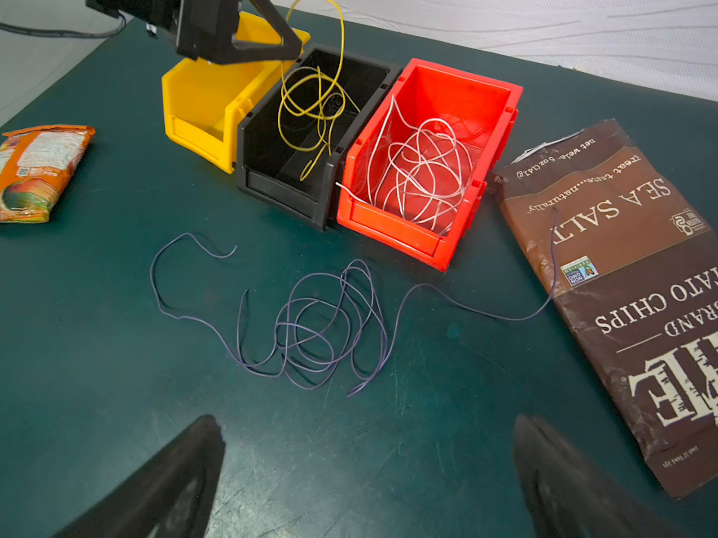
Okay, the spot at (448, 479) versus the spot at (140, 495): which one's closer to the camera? It's the spot at (140, 495).
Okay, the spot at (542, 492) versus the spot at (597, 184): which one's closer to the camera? It's the spot at (542, 492).
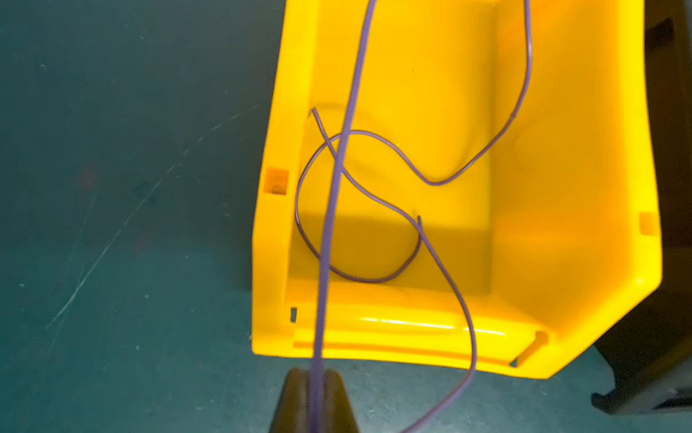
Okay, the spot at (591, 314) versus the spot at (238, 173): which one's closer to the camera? It's the spot at (591, 314).
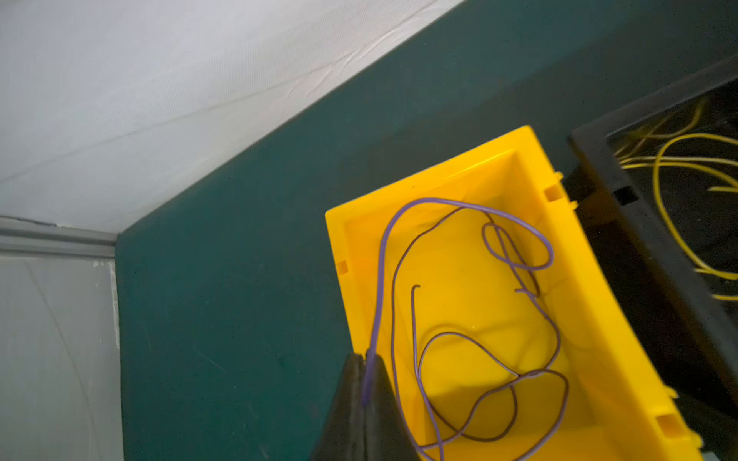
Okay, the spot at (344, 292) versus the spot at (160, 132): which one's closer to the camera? It's the spot at (344, 292).
